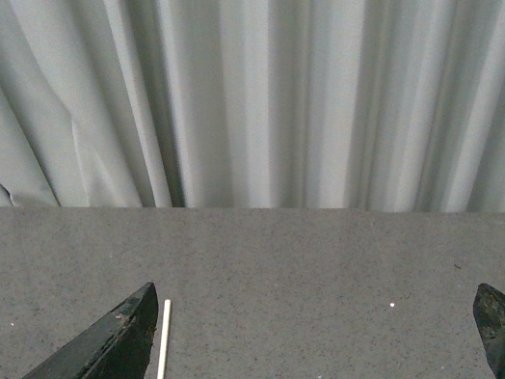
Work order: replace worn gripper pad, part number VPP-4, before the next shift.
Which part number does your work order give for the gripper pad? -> The work order gives part number VPP-4.
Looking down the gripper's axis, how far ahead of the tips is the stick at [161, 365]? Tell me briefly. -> The stick at [161, 365]: 7.7 inches.
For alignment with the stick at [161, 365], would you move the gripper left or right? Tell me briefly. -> Going by the photo, left.
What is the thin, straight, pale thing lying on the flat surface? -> A thin, pale stick
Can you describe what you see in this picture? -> I see a speckled grey surface with a thin pale stick lying on it, a pale curtain hanging behind, and dark gripper fingers at the lower edges.
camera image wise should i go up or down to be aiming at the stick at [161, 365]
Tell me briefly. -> Down, in the camera frame.
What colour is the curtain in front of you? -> The curtain is a pale grey.
